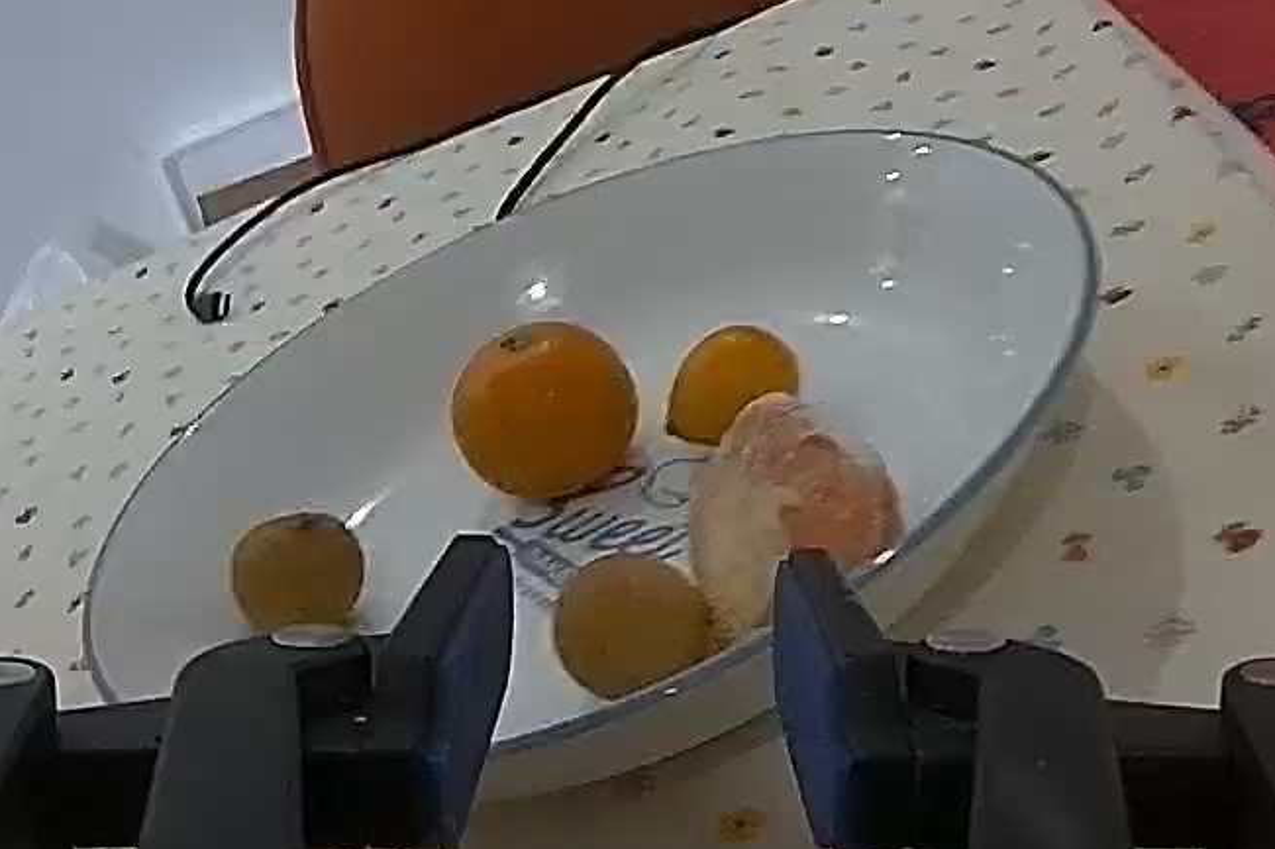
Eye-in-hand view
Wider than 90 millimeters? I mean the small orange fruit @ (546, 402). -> no
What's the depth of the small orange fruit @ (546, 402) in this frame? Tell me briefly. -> The small orange fruit @ (546, 402) sits 30 centimeters from the camera.
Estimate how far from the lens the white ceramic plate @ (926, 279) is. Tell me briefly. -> From where the picture was taken, the white ceramic plate @ (926, 279) is about 30 centimeters away.
